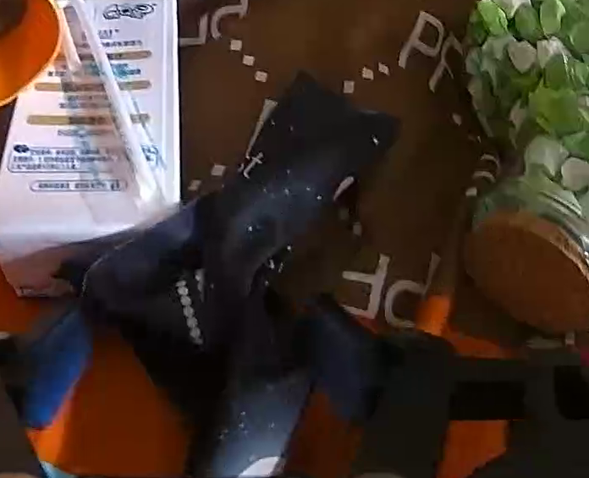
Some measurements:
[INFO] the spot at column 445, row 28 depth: 24cm
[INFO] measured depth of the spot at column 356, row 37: 23cm
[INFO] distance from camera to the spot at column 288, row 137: 20cm
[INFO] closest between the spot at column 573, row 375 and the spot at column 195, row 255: the spot at column 573, row 375
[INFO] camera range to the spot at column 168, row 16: 22cm
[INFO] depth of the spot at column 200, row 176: 21cm
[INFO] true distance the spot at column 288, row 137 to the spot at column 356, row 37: 6cm
